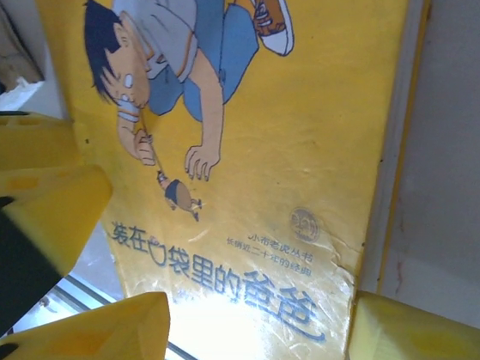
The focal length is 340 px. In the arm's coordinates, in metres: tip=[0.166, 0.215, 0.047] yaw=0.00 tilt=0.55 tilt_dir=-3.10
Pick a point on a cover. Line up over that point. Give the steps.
Cover: pixel (322, 154)
Going straight down, the gripper lands at: (289, 266)
Offset right in the picture: about 0.006 m
Offset up in the picture: about 0.040 m
Picture right, in the arm's axes = (cos(yaw), sin(yaw)) = (cos(0.00), sin(0.00)) = (1.000, 0.000)
Picture up, in the arm's axes = (-sin(yaw), cos(yaw)) = (0.000, 1.000)
Move = offset right * picture right + offset up * picture up = 0.006 * (1.000, 0.000) + 0.040 * (0.000, 1.000) = (0.006, 0.040) m
Target = tip + move = (0.166, 0.215) + (0.006, 0.040) = (0.172, 0.255) m
Length of the move = sqrt(0.006^2 + 0.040^2) = 0.040 m
Lined up already (within 0.02 m)? 0.040 >= 0.02, so no
